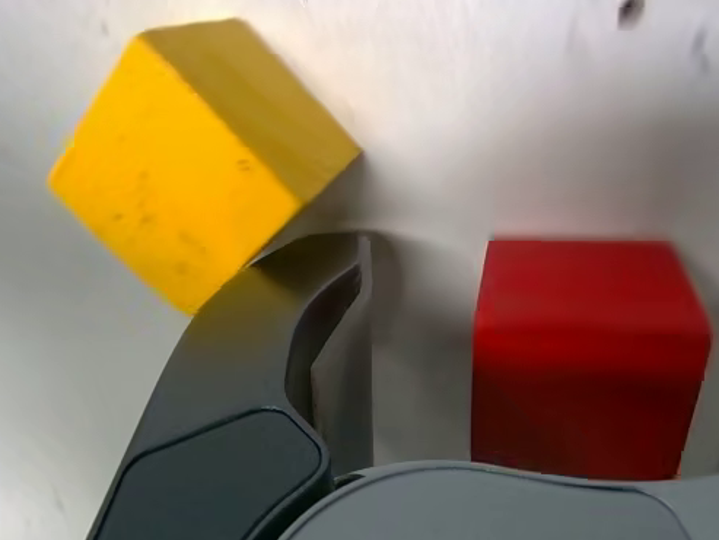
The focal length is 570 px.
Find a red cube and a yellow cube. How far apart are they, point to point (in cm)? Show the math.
Red cube: pixel (614, 358), depth ~ 9.6 cm
Yellow cube: pixel (200, 146), depth ~ 10.3 cm
Offset in the image plane ~ 8.1 cm
Depth offset = 10.3 - 9.6 = 0.7 cm
Distance = sqrt(offset in the image plane**2 + depth offset**2) = sqrt(8.1**2 + 0.7**2) = 8.1 cm
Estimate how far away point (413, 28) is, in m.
0.12
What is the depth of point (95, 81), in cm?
14.0
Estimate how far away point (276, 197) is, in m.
0.10
